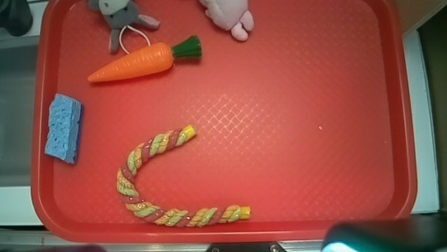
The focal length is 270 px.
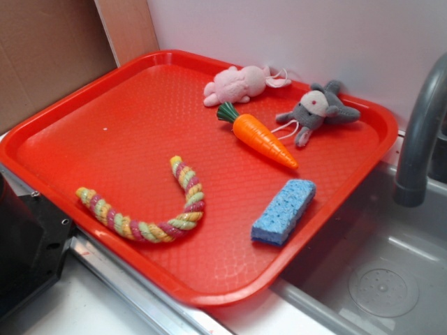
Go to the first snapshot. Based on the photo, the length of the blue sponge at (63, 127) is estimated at 7 cm.
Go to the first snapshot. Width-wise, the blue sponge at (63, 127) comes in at 3 cm.
